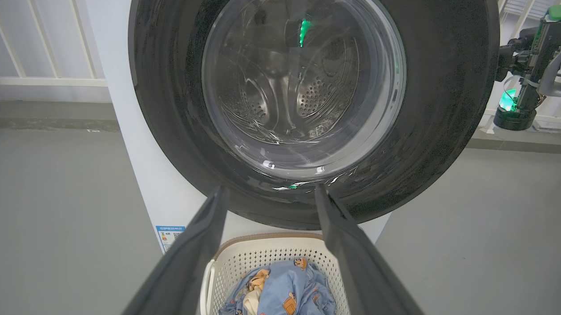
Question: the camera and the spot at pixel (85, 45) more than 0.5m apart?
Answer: Yes

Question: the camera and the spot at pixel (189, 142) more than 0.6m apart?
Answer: No

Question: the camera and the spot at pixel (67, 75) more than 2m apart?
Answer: No

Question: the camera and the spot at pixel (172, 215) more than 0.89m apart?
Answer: No

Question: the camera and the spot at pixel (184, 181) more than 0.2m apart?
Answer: Yes

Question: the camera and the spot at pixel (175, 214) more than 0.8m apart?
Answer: No

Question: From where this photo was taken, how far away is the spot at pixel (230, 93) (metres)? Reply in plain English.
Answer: Relative to the camera, the spot at pixel (230, 93) sits at a depth of 0.38m.

